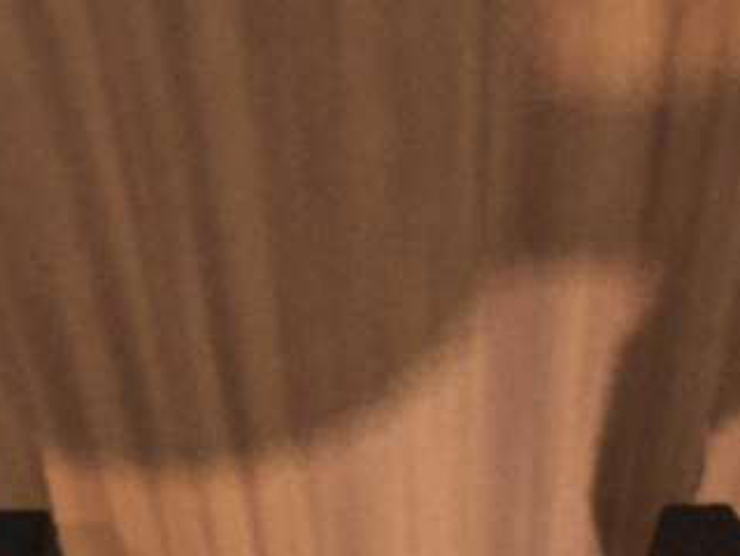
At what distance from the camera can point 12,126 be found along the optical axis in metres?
0.082

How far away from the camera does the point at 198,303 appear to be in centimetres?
9.4

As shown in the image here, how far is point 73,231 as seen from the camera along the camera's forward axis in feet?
0.290

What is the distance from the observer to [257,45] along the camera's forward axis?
0.082m

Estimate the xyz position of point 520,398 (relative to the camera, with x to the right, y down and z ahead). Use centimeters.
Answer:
(2.0, 1.7, 10.6)

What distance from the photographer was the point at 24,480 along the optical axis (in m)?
0.104

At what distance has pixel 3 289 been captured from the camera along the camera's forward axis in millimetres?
91

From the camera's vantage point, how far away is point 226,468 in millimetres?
107

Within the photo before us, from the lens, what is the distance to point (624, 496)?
11.6 cm

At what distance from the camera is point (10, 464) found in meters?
0.102
